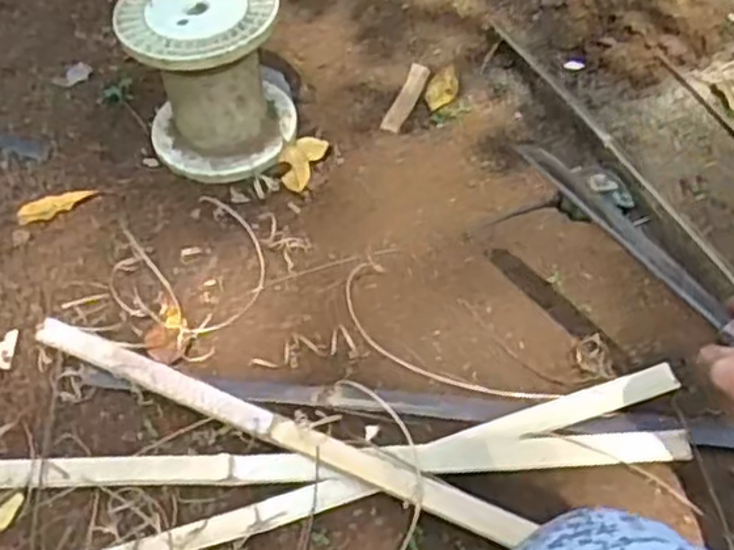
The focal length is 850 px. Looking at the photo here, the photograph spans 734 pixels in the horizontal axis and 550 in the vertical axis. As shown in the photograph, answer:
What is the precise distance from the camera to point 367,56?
1.31 meters

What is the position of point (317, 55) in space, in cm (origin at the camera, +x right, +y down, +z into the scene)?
(-7.6, -33.8, 131.7)

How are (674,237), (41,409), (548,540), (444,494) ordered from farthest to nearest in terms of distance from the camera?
(674,237)
(41,409)
(444,494)
(548,540)

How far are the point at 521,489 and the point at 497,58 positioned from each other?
2.307ft

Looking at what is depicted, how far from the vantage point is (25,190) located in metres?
1.11

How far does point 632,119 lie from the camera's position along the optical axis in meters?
1.17

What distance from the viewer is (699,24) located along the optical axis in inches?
51.79

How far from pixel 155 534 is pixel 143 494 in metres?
0.04

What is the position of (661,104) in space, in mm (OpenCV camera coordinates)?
(407, -236, 1190)

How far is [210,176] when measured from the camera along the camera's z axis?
1130mm

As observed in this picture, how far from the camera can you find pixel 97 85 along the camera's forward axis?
4.211ft

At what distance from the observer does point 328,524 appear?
0.81 metres

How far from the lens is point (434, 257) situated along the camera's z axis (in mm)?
1013

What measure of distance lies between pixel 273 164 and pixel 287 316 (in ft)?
0.85

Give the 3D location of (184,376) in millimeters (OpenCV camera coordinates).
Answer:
(-192, 106, 887)

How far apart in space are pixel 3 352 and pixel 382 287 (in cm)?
42.5

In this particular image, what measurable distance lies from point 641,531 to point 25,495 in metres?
0.65

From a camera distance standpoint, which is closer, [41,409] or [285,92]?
[41,409]

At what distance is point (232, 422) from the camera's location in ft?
2.79

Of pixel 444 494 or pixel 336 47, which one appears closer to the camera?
pixel 444 494

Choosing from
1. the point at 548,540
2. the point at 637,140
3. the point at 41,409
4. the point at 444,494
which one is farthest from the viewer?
the point at 637,140

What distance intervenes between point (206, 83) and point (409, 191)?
0.940 feet

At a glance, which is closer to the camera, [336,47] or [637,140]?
[637,140]
